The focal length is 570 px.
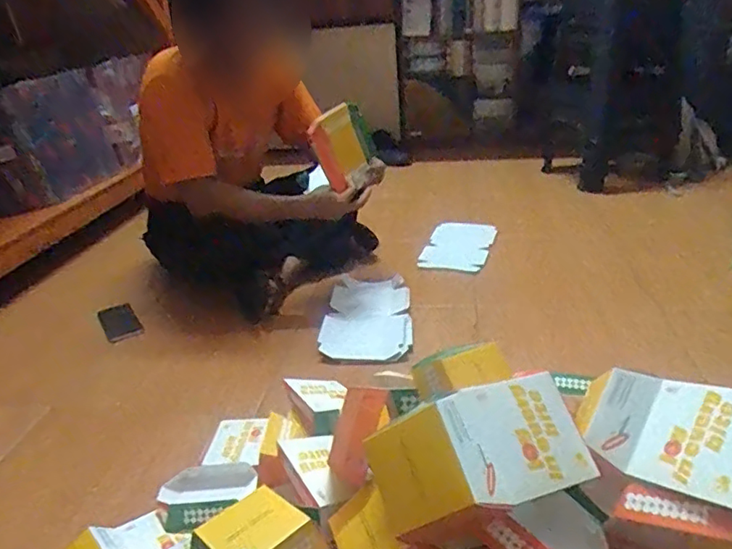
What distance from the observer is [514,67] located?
2433 millimetres

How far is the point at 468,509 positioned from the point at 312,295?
918 millimetres

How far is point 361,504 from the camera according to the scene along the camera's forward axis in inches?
23.81

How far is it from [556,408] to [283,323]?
78.8 centimetres

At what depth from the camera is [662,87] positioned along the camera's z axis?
1.987m

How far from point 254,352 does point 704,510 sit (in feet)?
2.863

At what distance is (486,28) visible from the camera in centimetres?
239.1

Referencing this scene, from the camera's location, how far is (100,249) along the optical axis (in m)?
1.566

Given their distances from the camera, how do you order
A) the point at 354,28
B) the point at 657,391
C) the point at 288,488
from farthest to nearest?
the point at 354,28 > the point at 288,488 > the point at 657,391

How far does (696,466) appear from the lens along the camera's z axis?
0.504 metres

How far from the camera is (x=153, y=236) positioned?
143.6 centimetres

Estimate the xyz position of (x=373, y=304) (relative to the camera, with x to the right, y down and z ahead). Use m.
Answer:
(0.017, 0.069, 1.299)

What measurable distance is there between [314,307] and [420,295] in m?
0.245

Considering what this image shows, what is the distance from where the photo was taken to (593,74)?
2090 mm

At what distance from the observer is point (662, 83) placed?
1986 millimetres

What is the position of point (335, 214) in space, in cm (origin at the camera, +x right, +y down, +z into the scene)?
(-6.6, -13.4, 125.3)

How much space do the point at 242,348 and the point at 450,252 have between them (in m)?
0.592

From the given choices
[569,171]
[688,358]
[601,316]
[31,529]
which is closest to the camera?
[31,529]

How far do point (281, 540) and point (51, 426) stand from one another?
0.745 metres

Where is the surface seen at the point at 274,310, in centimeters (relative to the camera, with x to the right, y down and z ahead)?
(-21.5, 8.4, 133.2)

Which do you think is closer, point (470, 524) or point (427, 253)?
point (470, 524)

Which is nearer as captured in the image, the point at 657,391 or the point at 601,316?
the point at 657,391

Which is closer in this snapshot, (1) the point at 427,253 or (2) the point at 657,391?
(2) the point at 657,391
